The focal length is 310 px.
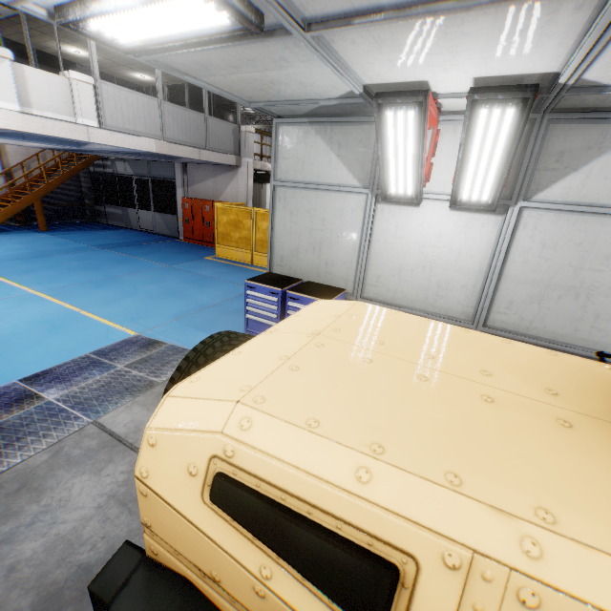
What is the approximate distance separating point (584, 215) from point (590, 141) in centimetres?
86

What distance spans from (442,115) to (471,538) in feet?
16.3

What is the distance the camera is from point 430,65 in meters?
2.86

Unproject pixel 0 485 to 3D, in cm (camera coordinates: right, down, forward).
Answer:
(-291, 172, 292)

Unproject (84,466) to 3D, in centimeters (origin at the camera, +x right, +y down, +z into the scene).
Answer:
(-230, 167, 318)

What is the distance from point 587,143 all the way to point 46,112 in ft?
35.7

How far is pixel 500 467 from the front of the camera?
38.5 inches

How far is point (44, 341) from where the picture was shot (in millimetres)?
5766

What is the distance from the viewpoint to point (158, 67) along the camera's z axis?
11.1 feet

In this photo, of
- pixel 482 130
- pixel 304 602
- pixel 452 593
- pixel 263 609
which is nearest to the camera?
pixel 452 593

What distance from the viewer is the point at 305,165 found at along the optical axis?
17.8 feet

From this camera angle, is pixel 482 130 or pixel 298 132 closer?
pixel 482 130

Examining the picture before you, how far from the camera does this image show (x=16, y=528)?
2.58 meters

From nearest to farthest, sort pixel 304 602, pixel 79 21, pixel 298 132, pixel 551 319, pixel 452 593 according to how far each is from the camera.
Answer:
pixel 452 593, pixel 304 602, pixel 79 21, pixel 551 319, pixel 298 132

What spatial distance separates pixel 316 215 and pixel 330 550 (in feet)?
17.3

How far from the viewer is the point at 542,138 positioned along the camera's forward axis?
3.88 m

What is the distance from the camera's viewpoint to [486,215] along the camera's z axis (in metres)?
4.39

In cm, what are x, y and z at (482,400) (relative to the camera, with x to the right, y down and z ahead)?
(76, 41, 130)

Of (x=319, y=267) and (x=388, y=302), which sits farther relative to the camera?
(x=319, y=267)

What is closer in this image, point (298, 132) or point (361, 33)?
point (361, 33)

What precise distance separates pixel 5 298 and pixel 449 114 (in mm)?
10196

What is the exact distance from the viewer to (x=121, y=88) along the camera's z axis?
28.9 feet

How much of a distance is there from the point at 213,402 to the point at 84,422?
3.62 m
